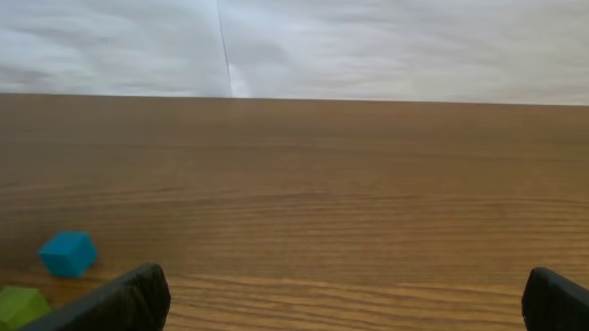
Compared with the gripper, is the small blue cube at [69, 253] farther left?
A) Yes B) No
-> A
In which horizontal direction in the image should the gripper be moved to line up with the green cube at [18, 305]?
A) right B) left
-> B
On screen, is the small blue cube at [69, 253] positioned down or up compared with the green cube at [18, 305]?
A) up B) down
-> A
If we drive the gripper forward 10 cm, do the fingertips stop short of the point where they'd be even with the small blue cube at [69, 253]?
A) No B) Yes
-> B
